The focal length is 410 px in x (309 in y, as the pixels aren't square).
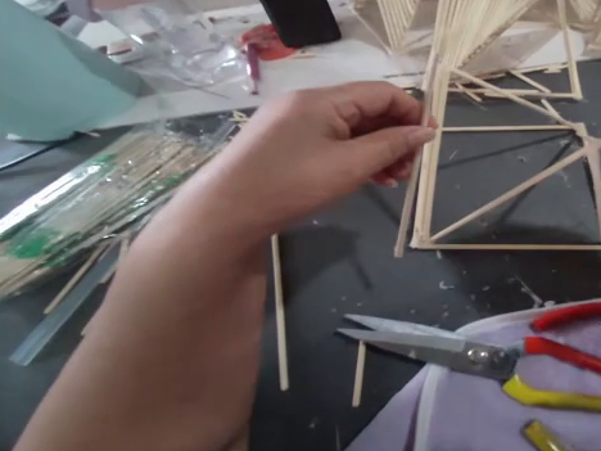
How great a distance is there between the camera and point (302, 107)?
7.04 inches

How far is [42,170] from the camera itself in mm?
588

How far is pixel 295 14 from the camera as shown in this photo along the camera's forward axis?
483 mm

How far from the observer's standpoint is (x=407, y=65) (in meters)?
0.429

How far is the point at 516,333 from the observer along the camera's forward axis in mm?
276

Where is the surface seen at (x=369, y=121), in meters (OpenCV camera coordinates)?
(0.030, -0.069, 0.206)

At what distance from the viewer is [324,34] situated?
1.638 ft

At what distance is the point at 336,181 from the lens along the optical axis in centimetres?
18.7

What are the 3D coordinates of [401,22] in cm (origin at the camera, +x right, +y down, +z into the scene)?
(9.7, -30.4, 41.3)

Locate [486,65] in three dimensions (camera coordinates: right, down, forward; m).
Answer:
(0.194, -0.237, 0.396)

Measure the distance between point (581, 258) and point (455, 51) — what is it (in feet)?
0.924

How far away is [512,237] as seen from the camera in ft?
1.011

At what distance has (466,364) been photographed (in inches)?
11.22
